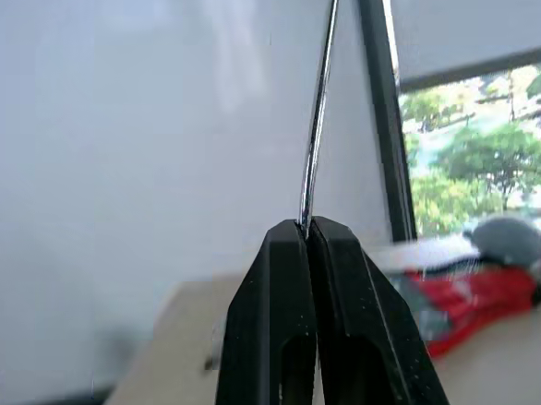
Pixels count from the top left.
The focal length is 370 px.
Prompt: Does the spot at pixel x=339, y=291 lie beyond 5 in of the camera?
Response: no

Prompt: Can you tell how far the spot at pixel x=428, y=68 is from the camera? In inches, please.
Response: approximately 33.9 in

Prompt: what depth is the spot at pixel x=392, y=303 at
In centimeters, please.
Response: approximately 6.3 cm

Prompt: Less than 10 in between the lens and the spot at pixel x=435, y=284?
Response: no

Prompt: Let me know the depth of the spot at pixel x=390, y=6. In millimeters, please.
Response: approximately 842 mm

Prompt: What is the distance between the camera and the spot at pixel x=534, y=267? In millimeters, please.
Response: approximately 442 mm

